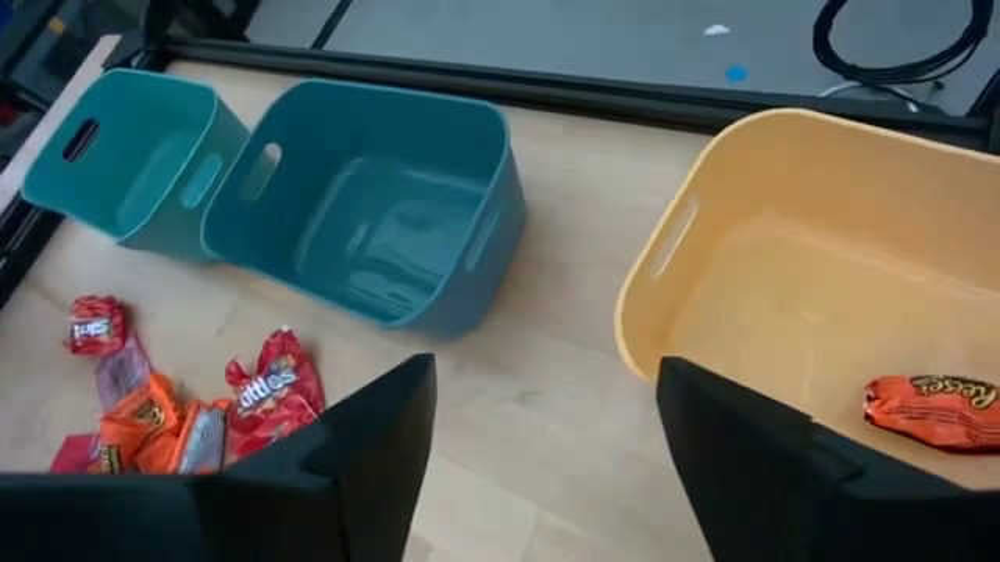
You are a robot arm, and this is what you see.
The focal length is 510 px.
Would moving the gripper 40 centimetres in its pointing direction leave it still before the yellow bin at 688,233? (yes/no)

No

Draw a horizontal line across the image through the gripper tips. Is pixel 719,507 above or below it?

Pixel 719,507 appears below the gripper tips in the image.

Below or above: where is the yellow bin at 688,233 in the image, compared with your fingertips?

In the image, the yellow bin at 688,233 is above the fingertips.

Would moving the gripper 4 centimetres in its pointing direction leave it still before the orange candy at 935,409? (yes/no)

Yes

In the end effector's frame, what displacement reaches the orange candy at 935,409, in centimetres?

Measured from the fingertips in gripper coordinates, the orange candy at 935,409 lies 16.7 centimetres to the right, 6.5 centimetres down and 8.0 centimetres forward.

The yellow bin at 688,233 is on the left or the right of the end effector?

Hmm, right.

